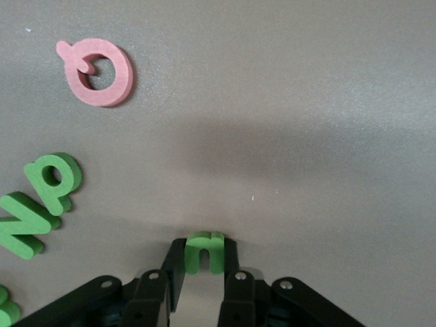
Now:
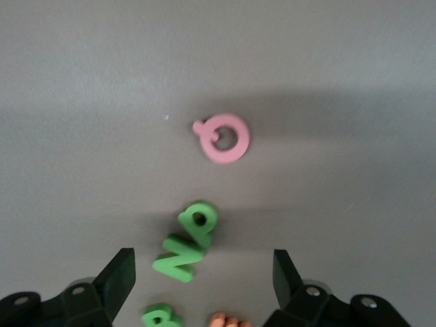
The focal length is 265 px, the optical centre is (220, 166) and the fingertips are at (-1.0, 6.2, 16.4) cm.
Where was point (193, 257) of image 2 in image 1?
[39, 227]
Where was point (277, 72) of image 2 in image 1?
out of view
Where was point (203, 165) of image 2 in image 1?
[67, 103]
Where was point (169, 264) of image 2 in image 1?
[4, 231]
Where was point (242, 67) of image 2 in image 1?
out of view
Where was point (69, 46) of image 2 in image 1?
out of view
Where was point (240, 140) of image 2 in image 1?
[116, 79]
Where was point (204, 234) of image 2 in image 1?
[57, 198]
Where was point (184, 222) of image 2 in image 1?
[31, 177]
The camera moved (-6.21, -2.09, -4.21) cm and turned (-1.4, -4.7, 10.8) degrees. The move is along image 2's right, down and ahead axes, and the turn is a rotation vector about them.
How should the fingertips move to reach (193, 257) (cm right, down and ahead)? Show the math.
In image 1: (39, 227)
Lens distortion: small
Corrected for the turn = (39, 227) rotated by (1.4, 4.7, -10.8) degrees = (83, 247)
Parallax in x = 83 - 193 = -110 px
Pixels from centre = 83 - 220 = -137 px
Depth = (focal length · move right - pixels from centre · move ahead) / parallax = (265 · (-6.21) - (-137) · (-4.21)) / (-110) = (-1645.65 - 576.77) / (-110) = -2222.42 / (-110) = 20.2 cm
Right of the camera = (x - centre x) · depth / focal length = (193 - 220) · 20.2 / 265 = -2.1 cm
Down from the camera = (y - centre y) · depth / focal length = (257 - 166) · 20.2 / 265 = 6.9 cm
From the fingertips = (right, down, depth) - fingertips = (-2.1, 6.9, 20.2) - (-1.0, 6.2, 16.4) = (-1.1, 0.7, 3.8) cm
If I closed now, would that point be between the fingertips? no
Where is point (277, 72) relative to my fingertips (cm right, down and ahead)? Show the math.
In image 1: out of view, so can't triangulate
Depth ≈ 17.3 cm
Right of the camera = (x - centre x) · depth / focal length = (277 - 220) · 17.3 / 265 = 3.7 cm
Down from the camera = (y - centre y) · depth / focal length = (72 - 166) · 17.3 / 265 = -6.1 cm
From the fingertips = (right, down, depth) - fingertips = (3.7, -6.1, 17.3) - (-1.0, 6.2, 16.4) = (4.7, -12.3, 0.9) cm
If I closed now, would that point be between the fingertips? no
